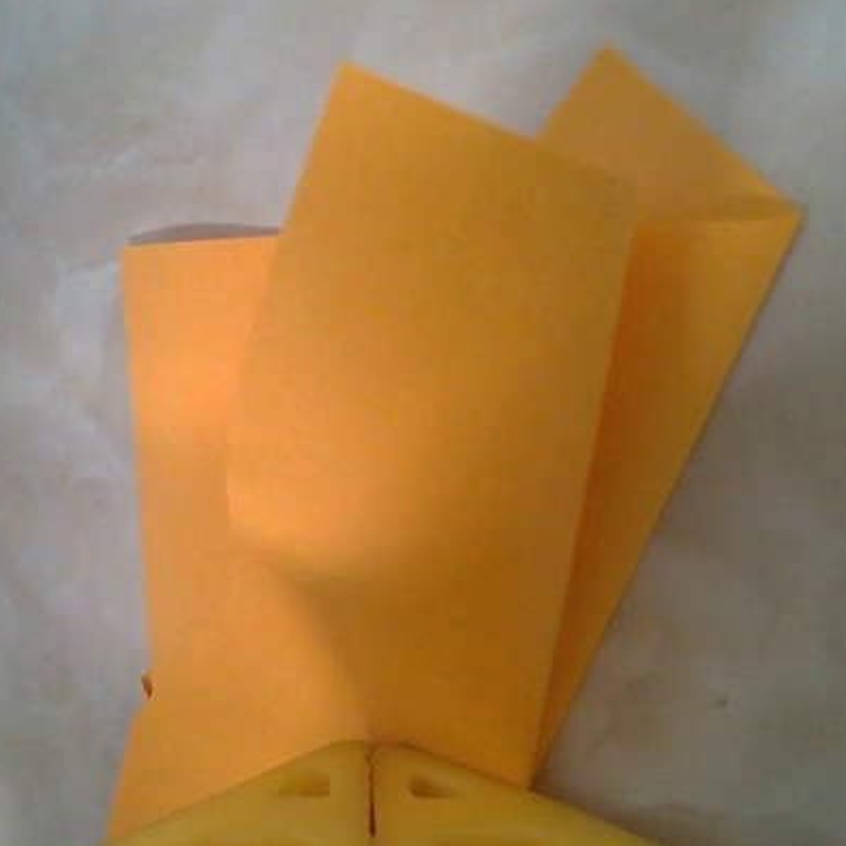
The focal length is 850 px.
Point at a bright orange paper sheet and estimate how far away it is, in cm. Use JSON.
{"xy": [423, 405], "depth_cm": 7.8}
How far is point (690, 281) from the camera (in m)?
0.063
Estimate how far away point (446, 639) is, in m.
0.082
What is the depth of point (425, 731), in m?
0.086
